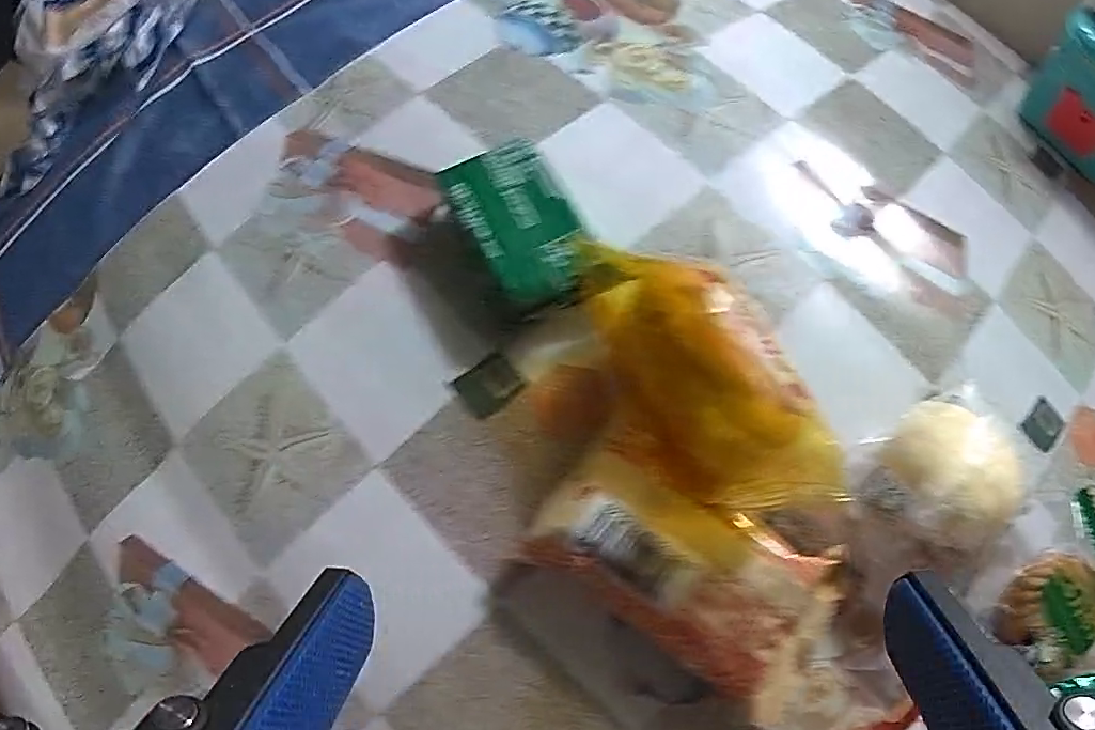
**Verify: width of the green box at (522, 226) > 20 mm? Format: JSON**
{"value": true}

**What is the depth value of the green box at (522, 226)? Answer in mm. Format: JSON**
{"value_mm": 240}

